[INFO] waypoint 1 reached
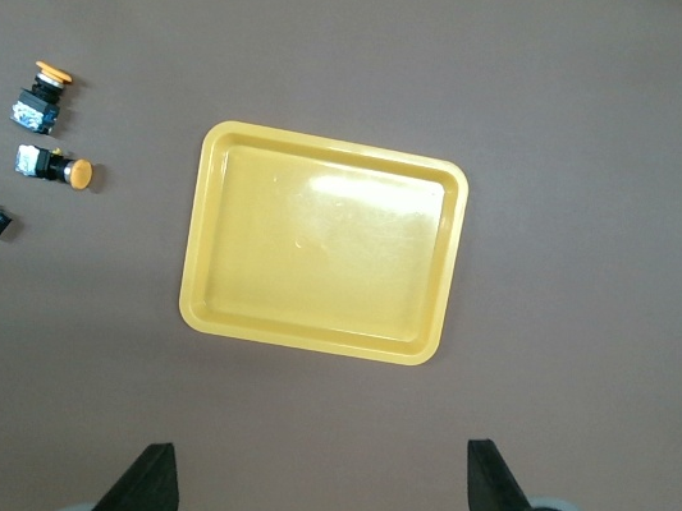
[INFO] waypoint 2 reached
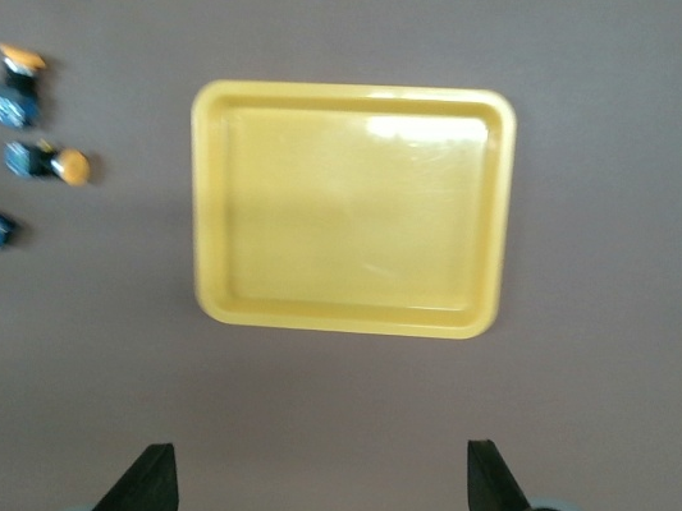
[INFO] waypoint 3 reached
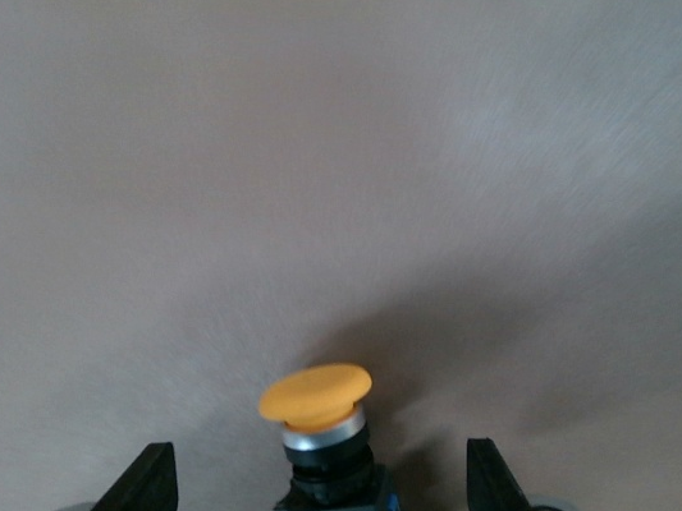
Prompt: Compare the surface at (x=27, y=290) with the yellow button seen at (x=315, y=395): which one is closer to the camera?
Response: The yellow button seen at (x=315, y=395), I think.

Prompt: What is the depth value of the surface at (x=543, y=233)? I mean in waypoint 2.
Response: Estimated at 53.4cm.

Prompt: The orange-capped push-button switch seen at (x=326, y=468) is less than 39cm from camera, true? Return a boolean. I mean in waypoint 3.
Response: True

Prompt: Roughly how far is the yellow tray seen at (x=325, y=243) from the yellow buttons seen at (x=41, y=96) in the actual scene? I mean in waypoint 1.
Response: approx 38.4cm

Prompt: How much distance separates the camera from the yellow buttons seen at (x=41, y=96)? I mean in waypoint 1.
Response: It's roughly 60.5cm from the lens.

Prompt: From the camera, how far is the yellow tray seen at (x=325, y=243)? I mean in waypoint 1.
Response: The depth is 64.5cm.

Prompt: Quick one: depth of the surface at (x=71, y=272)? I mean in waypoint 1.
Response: Approximately 64.1cm.

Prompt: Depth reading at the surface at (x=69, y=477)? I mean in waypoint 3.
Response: About 21.5cm.

